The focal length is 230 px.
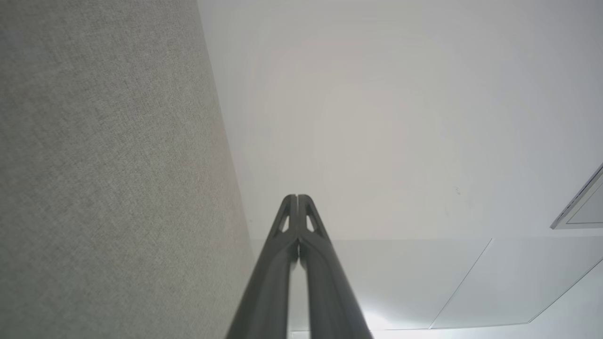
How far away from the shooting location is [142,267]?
190 millimetres

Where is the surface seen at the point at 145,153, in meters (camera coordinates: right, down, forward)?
(-0.130, -0.009, 0.195)

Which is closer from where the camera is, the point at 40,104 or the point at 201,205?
the point at 40,104

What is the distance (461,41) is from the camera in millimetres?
437

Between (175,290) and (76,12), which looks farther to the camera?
(175,290)

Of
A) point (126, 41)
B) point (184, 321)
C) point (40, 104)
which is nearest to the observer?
point (40, 104)

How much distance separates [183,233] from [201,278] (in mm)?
80

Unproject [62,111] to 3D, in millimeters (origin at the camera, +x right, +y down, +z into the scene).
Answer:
(-137, -31, 129)

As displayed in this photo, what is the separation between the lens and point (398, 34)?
1.470ft

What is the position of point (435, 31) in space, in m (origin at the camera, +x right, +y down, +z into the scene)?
(0.261, -0.254, 0.436)

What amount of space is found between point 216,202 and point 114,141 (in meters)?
0.179

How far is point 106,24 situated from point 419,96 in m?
0.528

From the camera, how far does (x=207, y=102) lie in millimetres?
313

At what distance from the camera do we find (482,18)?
16.42 inches

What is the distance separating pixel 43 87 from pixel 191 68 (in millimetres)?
172

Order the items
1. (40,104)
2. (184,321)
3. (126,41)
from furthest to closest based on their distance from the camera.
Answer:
(184,321), (126,41), (40,104)

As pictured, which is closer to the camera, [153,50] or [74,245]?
[74,245]

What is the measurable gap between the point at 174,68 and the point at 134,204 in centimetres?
14.1

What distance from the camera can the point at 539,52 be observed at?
0.436 meters

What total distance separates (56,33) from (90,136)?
0.061 metres

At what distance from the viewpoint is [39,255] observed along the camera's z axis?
0.383 ft

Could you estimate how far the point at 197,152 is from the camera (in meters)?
0.280

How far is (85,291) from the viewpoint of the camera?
5.52 inches
